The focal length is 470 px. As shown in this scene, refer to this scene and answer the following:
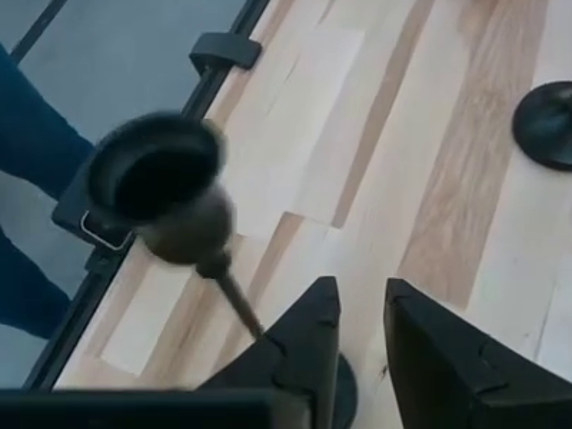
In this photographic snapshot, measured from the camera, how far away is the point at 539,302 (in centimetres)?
26.1

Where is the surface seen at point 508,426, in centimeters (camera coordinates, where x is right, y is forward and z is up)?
(2.4, 4.9, -2.3)

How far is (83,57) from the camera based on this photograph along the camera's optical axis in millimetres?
1731

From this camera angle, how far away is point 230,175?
0.353m

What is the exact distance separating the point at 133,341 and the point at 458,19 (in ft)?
1.128

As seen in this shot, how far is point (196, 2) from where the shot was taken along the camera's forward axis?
1.715 meters

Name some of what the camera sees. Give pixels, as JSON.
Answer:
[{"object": "cup", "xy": [159, 173]}]

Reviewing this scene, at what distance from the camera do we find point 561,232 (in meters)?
0.274

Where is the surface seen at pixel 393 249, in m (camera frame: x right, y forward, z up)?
(0.070, 0.297, -0.023)

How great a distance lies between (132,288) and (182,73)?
4.491 feet

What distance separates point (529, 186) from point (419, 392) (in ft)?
0.846

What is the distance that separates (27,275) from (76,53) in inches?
45.23

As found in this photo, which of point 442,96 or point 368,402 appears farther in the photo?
point 442,96

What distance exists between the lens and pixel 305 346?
0.231 feet

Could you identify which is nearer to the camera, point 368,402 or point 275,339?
point 275,339

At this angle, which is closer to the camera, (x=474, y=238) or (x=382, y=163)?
(x=474, y=238)

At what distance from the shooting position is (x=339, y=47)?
14.94 inches

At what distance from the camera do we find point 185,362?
300 millimetres
